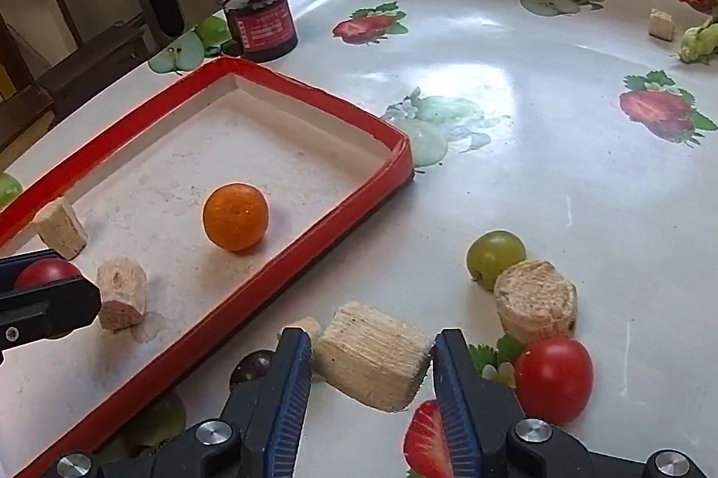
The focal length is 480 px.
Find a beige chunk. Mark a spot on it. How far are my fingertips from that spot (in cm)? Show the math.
Where the fingertips would meet: at (372, 351), depth ≈ 12.9 cm
Beige chunk: at (371, 355), depth ≈ 11.5 cm
Forward = object depth − fingertip depth = 11.5 − 12.9 = -1.4 cm
Right of the fingertips ≈ -0.1 cm
Down from the fingertips ≈ -0.3 cm
Straight-line distance = √(forward² + right² + down²) = √((-1.4)² + (-0.1)² + (-0.3)²) = 1.4 cm
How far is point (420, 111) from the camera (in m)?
0.315
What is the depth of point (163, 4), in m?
1.712
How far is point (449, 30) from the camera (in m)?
0.392
